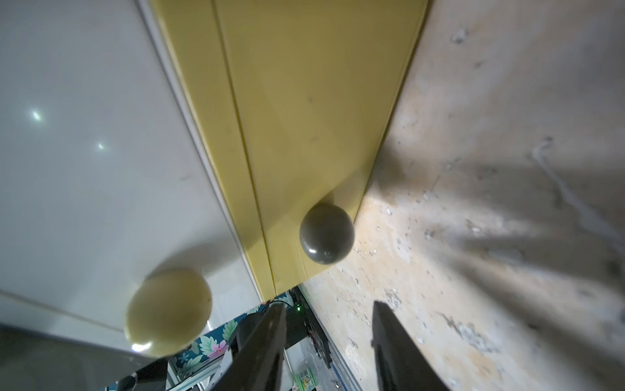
Prompt: distance from the spot at pixel 476,78 to the spot at pixel 87,357?
Options: 111 millimeters | 192 millimeters | 64 millimeters
Response: 192 millimeters

Prompt: Okay, the spot at pixel 476,78 versus the spot at pixel 310,158: which one's closer to the camera?
Options: the spot at pixel 310,158 | the spot at pixel 476,78
Response: the spot at pixel 476,78

Prompt: please estimate depth for the spot at pixel 400,24
Options: 31 millimeters | 317 millimeters | 146 millimeters | 67 millimeters
Response: 67 millimeters

Prompt: Tell me how far it is between the spot at pixel 423,36 and the spot at pixel 310,158.
Options: 84 millimeters | 56 millimeters
Response: 56 millimeters

Prompt: Guess how far the spot at pixel 512,222 is from the lens.
Options: 116 millimeters | 195 millimeters | 69 millimeters | 41 millimeters
Response: 69 millimeters

Prompt: How far apart are the spot at pixel 400,24 and the spot at pixel 465,242 in real space, point to point?
Options: 75 millimeters | 117 millimeters
Response: 75 millimeters

Prompt: Quick one: depth of the spot at pixel 87,357?
Options: 103 millimeters | 215 millimeters | 49 millimeters
Response: 103 millimeters

Prompt: Looking at this photo, what's the depth of the spot at pixel 423,36?
Options: 76 millimeters | 35 millimeters | 16 millimeters
Response: 76 millimeters

